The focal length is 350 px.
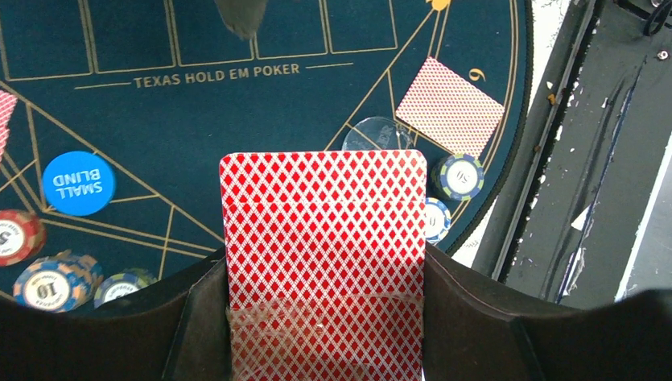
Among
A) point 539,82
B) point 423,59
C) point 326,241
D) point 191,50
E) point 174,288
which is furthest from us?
point 539,82

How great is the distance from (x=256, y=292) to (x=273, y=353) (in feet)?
0.066

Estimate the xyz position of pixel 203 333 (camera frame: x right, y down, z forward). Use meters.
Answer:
(-0.032, 0.035, 0.084)

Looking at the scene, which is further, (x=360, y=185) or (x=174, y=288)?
(x=360, y=185)

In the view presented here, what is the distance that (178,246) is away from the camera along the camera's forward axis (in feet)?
0.923

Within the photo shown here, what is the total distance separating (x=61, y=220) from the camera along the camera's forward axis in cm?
26.8

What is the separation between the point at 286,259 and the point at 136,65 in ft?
0.833

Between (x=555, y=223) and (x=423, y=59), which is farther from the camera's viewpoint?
(x=555, y=223)

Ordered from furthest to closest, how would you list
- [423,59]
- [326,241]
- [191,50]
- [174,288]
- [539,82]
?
[539,82] > [423,59] > [191,50] > [326,241] > [174,288]

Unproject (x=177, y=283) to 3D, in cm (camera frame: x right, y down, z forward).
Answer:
(-4.1, 2.4, 8.8)

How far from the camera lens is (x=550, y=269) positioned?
1.102ft

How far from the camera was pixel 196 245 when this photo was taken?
284 millimetres

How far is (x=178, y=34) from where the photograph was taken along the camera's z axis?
0.921 feet

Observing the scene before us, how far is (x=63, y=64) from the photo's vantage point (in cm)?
26.9

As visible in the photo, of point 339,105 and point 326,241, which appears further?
point 339,105

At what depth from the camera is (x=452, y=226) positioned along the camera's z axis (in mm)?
316

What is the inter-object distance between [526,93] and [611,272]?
0.200m

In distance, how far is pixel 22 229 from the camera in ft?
0.829

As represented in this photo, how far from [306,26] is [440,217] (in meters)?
0.200

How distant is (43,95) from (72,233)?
10.9cm

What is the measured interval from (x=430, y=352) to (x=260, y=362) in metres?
0.053

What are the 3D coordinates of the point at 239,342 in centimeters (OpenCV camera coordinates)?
(-3.0, 4.7, 10.5)

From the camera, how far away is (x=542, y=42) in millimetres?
334
